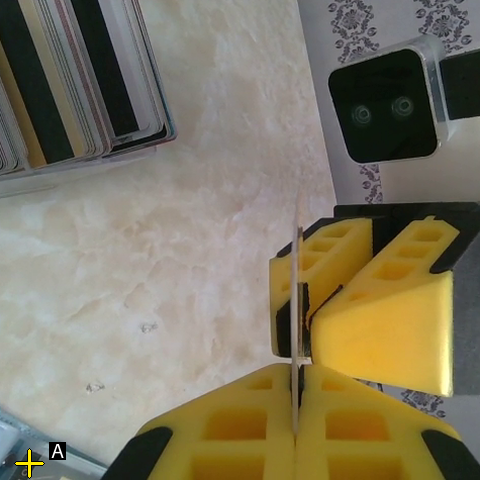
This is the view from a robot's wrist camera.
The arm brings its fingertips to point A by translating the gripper 0.126 metres left, 0.104 metres down and 0.051 metres forward.
